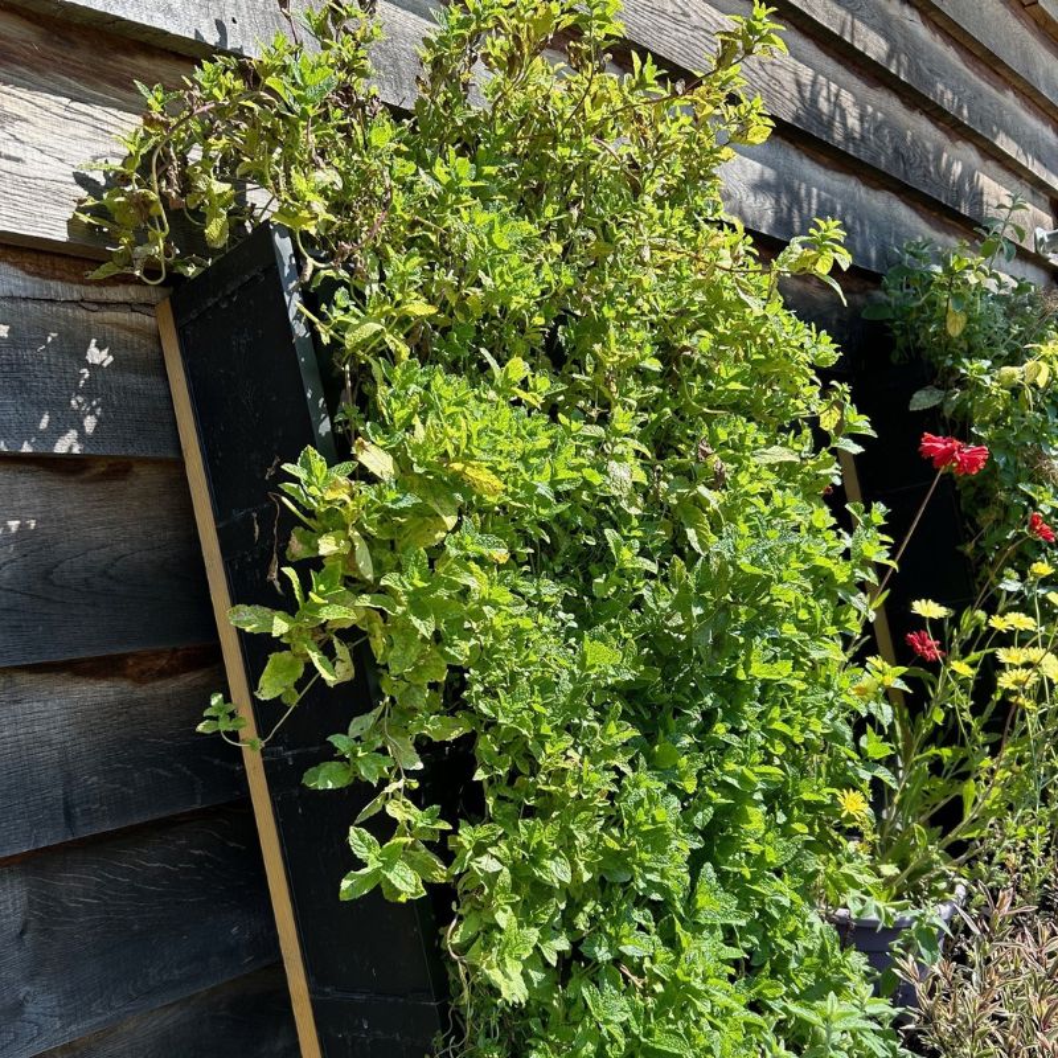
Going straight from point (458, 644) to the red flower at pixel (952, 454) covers 3.2 ft.
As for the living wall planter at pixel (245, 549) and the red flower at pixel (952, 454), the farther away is the red flower.
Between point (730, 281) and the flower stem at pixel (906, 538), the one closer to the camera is point (730, 281).
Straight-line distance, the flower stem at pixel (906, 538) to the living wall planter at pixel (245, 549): 3.2 ft.
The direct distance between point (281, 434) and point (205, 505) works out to 0.4 ft.
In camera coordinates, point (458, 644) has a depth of 5.1 ft.
